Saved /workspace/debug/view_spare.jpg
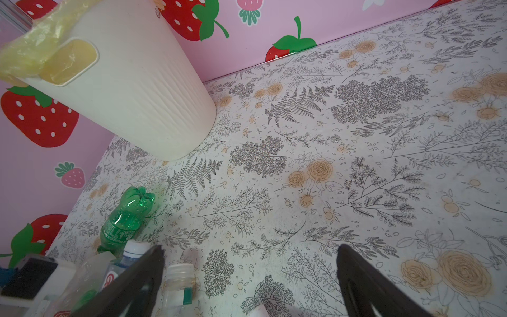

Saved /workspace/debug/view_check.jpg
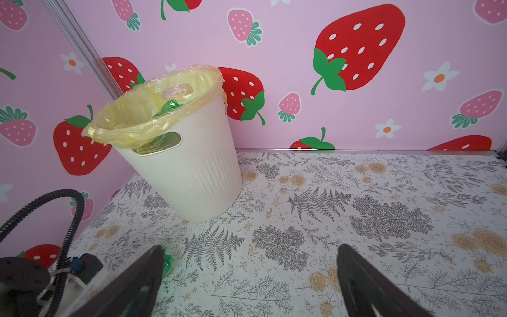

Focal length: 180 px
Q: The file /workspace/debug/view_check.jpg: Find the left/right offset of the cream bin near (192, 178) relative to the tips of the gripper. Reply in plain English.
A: About 12.1 cm to the left, I think.
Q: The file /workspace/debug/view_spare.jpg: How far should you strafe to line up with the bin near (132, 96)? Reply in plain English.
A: Should be 20.4 cm to the left.
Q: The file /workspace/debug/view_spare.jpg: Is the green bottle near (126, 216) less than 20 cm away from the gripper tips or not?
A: nope
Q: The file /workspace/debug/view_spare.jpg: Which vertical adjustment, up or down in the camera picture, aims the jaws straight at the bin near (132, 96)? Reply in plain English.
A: Camera frame says up.
